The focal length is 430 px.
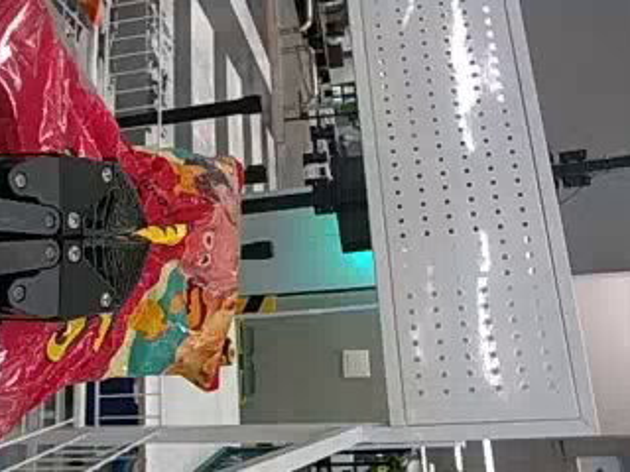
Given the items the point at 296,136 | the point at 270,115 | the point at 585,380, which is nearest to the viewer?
the point at 585,380

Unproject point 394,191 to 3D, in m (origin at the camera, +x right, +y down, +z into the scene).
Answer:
(0.087, -0.049, 0.477)

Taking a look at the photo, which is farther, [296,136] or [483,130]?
[296,136]

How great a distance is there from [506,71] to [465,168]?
0.125 metres

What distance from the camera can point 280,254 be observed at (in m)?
2.089

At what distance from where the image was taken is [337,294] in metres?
2.094

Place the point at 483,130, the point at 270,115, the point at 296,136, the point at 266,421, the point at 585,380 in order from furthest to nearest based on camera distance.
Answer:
the point at 296,136, the point at 270,115, the point at 266,421, the point at 483,130, the point at 585,380

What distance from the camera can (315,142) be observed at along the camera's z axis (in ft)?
29.505

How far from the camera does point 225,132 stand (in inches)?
158.71

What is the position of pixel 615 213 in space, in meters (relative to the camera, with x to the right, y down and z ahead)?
(1.677, -0.127, 2.469)

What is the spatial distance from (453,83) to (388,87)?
7.3cm

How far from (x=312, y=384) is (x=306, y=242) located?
675 mm

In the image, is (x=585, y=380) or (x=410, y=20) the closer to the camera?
(x=585, y=380)

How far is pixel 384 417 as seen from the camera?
1943 mm

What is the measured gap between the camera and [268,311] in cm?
203.2

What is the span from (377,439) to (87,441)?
12.04 inches

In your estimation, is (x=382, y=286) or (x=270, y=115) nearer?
(x=382, y=286)

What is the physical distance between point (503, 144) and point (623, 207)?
7.925 ft

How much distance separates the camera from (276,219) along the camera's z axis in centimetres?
211.6

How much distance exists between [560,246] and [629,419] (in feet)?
6.188

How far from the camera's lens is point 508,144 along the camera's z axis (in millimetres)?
476

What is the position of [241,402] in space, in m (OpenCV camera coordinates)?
(-0.358, 0.801, 2.040)

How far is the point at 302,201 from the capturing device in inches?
55.73
